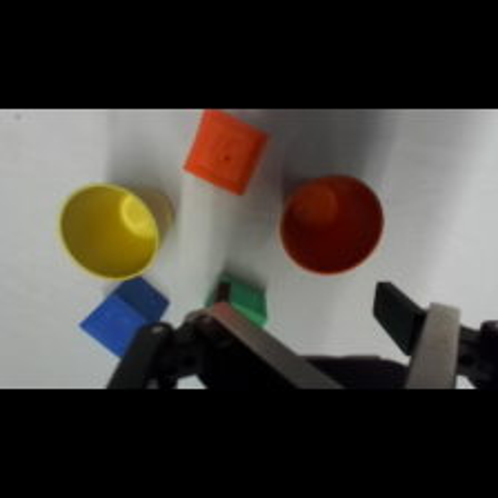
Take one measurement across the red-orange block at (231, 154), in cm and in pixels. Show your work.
Actual span ≈ 5.2 cm
Opposite edges: (197, 138), (255, 165)
Span in pixels = √((255 − 197)² + (165 − 138)²) = 64 px
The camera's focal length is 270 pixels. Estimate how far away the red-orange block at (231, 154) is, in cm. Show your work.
Distance = focal length × actual span / span in pixels = 270 × 5.2 / 64 = 21.9 cm
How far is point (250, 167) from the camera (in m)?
0.221
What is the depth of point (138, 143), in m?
0.263
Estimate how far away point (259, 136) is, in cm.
21.4
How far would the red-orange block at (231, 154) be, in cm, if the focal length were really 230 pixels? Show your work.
Distance = focal length × actual span / span in pixels = 230 × 5.2 / 64 = 18.7 cm
